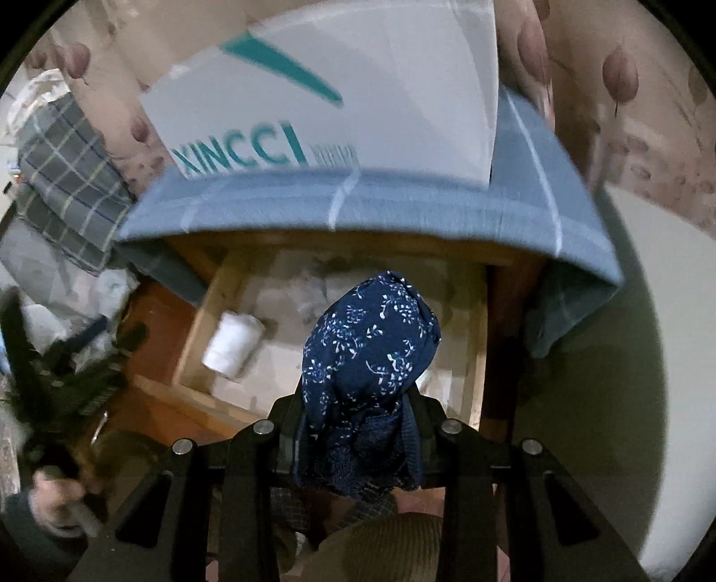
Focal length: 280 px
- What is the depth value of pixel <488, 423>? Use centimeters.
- ~43.4cm
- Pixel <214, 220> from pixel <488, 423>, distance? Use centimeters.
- ~51.7cm
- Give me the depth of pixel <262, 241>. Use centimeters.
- ~27.0cm
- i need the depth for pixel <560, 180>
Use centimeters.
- ~13.6cm
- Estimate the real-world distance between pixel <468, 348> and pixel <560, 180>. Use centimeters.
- ~23.2cm
